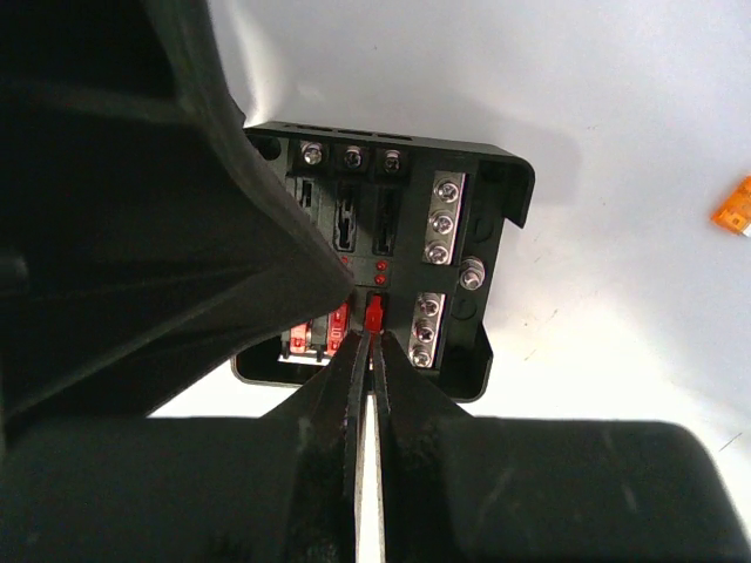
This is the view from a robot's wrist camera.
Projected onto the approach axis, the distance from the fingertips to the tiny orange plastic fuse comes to 0.048 meters.
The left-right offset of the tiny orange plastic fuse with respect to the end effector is 0.138 meters to the right.
